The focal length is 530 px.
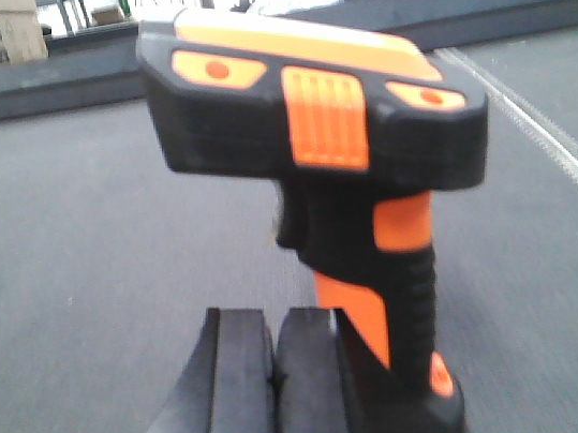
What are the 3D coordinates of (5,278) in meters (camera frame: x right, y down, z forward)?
(-0.218, 0.048, 0.409)

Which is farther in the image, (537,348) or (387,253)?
(537,348)

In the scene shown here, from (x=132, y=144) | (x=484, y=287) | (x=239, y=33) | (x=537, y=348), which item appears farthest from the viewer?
(x=132, y=144)

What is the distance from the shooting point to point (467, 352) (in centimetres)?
27.4

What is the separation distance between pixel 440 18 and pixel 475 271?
0.51 m

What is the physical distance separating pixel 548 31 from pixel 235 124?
732 mm

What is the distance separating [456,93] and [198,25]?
0.07 meters

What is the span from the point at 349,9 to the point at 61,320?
571 millimetres

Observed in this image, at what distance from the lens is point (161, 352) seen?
309 mm

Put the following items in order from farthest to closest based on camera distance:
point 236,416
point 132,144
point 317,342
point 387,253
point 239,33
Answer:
1. point 132,144
2. point 387,253
3. point 239,33
4. point 317,342
5. point 236,416

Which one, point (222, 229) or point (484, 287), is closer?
point (484, 287)

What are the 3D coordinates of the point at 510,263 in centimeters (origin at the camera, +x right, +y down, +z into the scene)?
(13.5, 2.8, 32.9)

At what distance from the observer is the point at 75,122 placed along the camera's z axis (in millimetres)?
740

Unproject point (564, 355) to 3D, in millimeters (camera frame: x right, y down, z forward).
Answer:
(132, 67, 262)

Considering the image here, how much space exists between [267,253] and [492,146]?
0.23 meters

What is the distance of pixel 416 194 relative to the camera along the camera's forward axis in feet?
0.53

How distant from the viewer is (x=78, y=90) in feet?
2.57

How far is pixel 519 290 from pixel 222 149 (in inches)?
9.11

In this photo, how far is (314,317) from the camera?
0.375ft

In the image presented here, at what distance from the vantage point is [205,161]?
0.14 m

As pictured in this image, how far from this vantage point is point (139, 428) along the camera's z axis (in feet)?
0.87

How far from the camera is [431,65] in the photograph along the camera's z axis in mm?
160
